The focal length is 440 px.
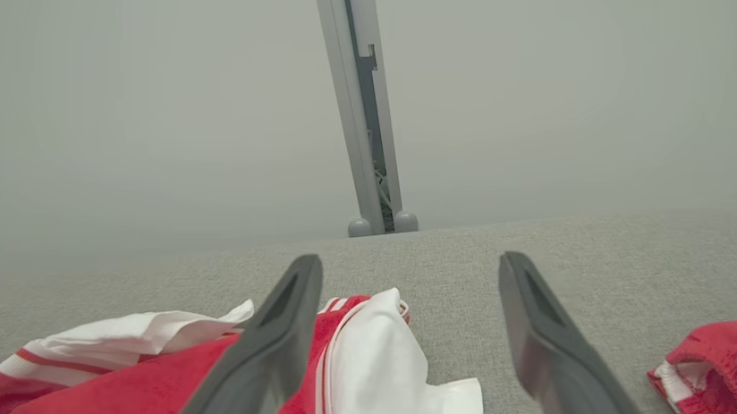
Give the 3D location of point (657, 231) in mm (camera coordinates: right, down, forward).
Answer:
(253, 21, 365)

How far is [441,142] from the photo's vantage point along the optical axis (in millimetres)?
673

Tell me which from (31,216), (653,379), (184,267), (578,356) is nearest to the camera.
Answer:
(578,356)

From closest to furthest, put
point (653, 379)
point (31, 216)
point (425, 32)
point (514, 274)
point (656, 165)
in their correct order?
point (514, 274)
point (653, 379)
point (425, 32)
point (656, 165)
point (31, 216)

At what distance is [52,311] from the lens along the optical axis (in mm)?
383

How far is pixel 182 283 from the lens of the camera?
39.1 centimetres

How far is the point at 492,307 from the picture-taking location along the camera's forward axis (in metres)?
0.293

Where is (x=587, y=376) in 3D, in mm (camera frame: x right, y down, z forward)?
(36, 28, 68)

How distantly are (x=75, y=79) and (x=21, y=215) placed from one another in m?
0.272

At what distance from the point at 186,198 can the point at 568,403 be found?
2.438 ft

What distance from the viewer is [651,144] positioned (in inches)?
25.29

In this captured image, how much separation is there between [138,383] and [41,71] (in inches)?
25.16

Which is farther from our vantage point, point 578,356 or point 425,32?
point 425,32

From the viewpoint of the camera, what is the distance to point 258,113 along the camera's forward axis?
0.666m

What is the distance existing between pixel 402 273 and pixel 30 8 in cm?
63.5

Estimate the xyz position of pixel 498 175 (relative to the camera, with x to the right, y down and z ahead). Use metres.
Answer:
(0.206, -0.050, 0.689)

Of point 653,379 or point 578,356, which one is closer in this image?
point 578,356

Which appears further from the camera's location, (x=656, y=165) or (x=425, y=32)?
(x=656, y=165)

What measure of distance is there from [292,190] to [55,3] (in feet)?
1.296

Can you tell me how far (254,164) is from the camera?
0.702 metres

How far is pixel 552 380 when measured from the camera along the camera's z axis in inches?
2.80

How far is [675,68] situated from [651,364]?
0.536 m

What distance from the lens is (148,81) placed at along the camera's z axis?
65.6 centimetres
